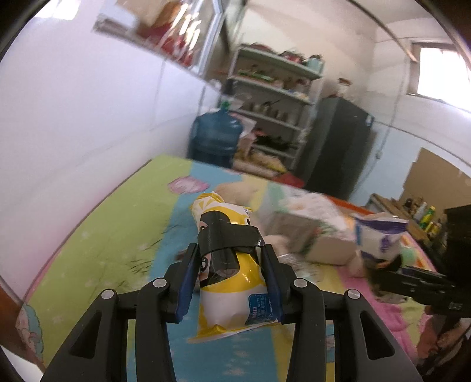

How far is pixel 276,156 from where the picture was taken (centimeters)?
Around 213.1 centimetres.

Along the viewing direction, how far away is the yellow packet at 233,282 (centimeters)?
That's 8.9 centimetres.

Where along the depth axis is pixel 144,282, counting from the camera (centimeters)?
Around 15.7 centimetres.

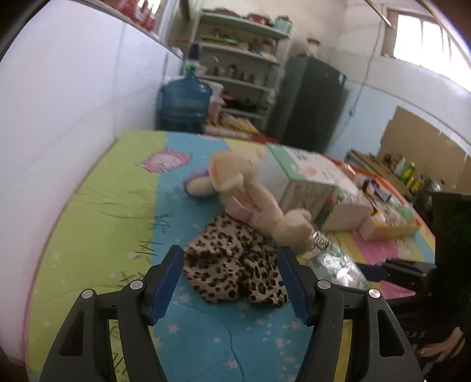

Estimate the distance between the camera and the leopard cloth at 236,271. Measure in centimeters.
13.1 centimetres.

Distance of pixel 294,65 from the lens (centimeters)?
The depth is 158.8 centimetres.

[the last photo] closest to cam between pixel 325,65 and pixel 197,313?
Pixel 197,313 is nearer.

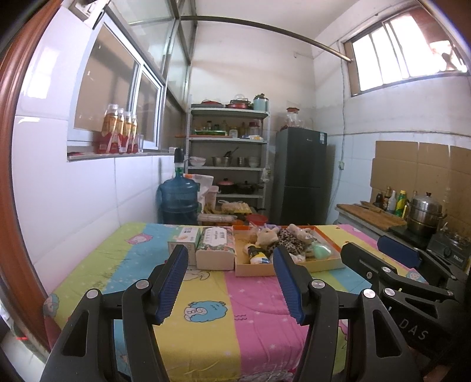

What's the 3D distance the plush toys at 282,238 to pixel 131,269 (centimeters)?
The distance is about 39.0 centimetres.

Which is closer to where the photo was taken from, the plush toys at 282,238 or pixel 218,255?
That's pixel 218,255.

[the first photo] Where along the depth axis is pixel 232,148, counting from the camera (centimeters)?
Approximately 101.1 centimetres.

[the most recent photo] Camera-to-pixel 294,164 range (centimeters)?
205.8 centimetres from the camera.

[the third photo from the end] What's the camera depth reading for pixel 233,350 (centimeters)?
Looks like 12.0 centimetres.

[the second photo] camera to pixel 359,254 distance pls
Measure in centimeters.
It's about 19.9 centimetres away.

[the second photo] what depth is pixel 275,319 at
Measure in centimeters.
I'd say 12.4 centimetres.

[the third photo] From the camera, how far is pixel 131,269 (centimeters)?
Looks like 36.2 centimetres.

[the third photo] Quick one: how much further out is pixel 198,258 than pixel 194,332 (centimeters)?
Close to 16.0 centimetres.

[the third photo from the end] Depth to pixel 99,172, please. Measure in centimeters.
Roughly 23.4 centimetres from the viewpoint.

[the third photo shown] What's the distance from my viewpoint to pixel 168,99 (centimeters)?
158.9 centimetres, roughly.

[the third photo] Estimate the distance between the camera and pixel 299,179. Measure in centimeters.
Estimated at 210.5 centimetres.

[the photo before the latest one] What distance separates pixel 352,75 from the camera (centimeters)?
Around 148.7 centimetres.

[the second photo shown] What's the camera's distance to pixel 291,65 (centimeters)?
About 165.0 centimetres from the camera.

